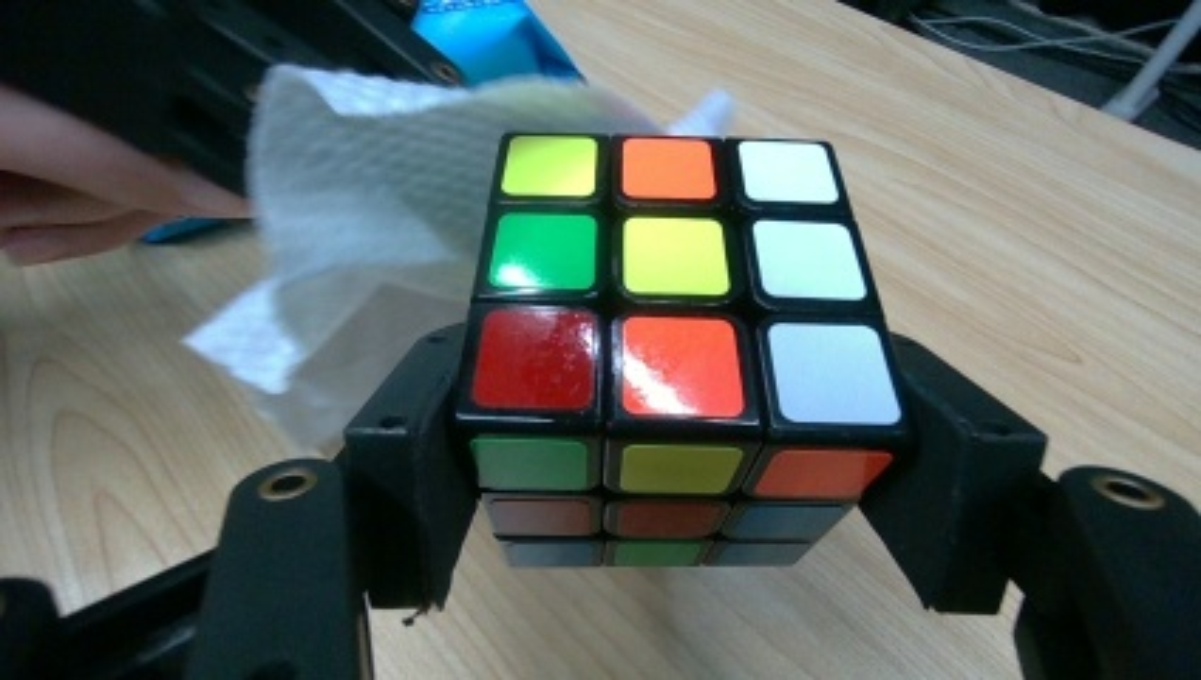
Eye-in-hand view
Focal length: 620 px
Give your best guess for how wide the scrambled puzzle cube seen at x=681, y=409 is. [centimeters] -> Roughly 4.8 centimeters
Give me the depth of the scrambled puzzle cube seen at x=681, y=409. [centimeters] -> Roughly 6.5 centimeters
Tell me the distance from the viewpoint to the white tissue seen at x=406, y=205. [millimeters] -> Roughly 111 millimeters
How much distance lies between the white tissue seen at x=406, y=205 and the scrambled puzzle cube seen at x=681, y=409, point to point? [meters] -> Roughly 0.071 meters
